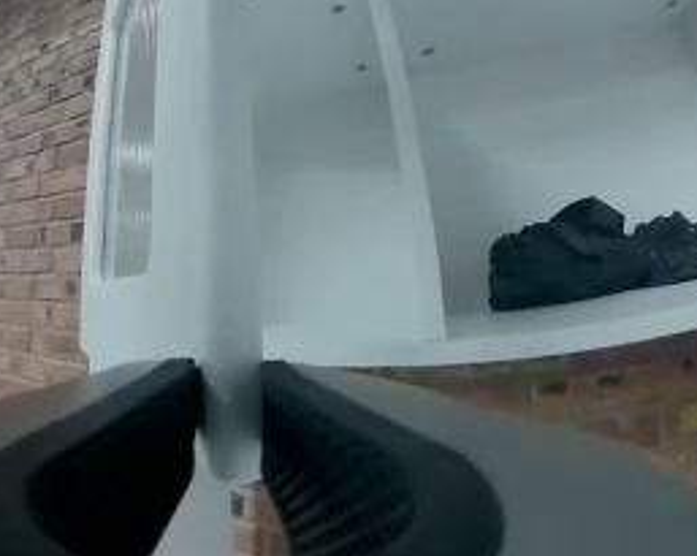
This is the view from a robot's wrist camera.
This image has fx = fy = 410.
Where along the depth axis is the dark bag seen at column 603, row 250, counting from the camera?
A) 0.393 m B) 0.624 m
A
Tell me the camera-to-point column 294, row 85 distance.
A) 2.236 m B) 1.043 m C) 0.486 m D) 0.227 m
C
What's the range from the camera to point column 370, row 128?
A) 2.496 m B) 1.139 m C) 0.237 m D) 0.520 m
D
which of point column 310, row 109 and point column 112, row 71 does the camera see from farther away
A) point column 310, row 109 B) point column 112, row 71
A
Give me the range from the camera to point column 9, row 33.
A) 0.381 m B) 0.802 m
B
